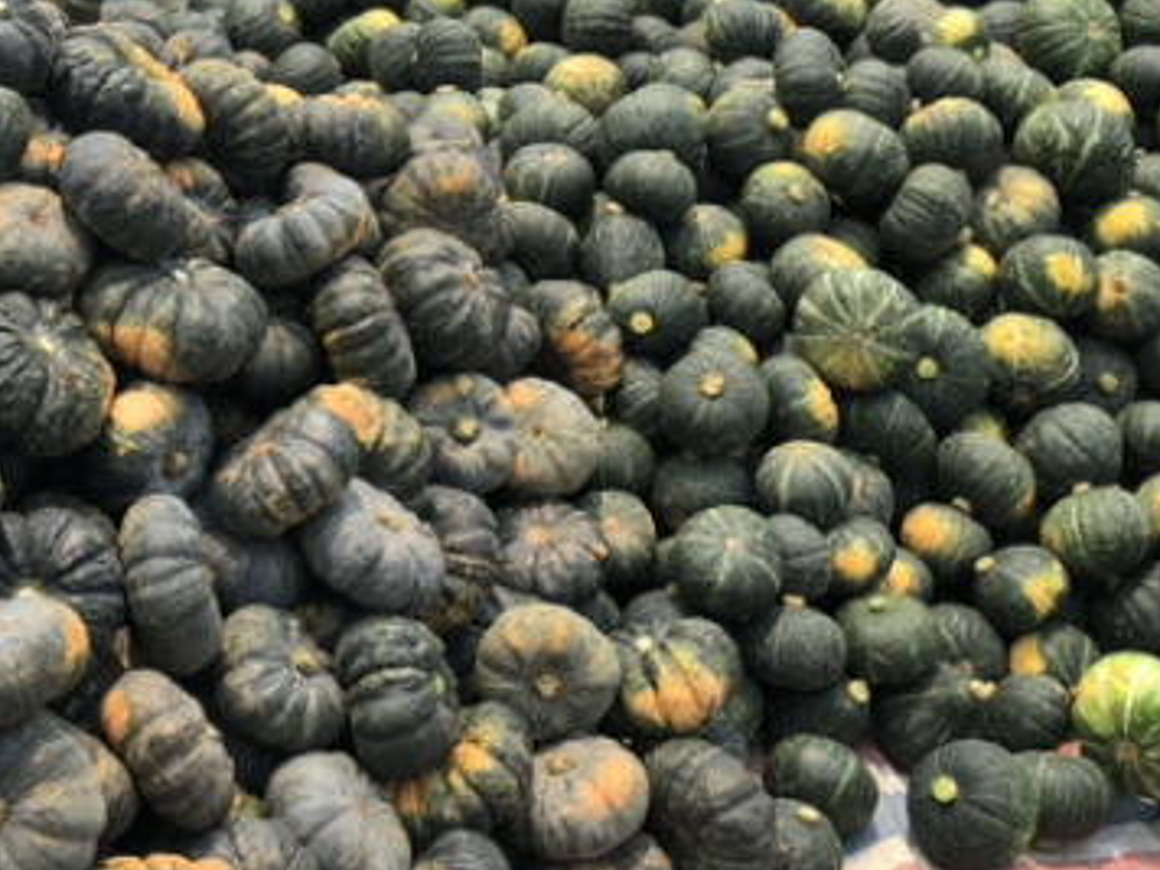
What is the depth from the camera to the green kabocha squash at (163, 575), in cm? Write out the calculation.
Opposite edges: (162, 493), (186, 677)
Real span across the view ≈ 36.3 cm
Span in pixels = √((186 - 162)² + (677 - 493)²) = 186 px
Focal length ≈ 1870 px
Distance from the camera = focal length · real span / span in pixels = 1870 · 36.3 / 186 = 365.0 cm
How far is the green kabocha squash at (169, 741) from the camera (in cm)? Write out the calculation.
Opposite edges: (124, 673), (217, 826)
Real span across the view ≈ 33.3 cm
Span in pixels = √((217 - 124)² + (826 - 673)²) = 179 px
Distance from the camera = focal length · real span / span in pixels = 1870 · 33.3 / 179 = 347.9 cm
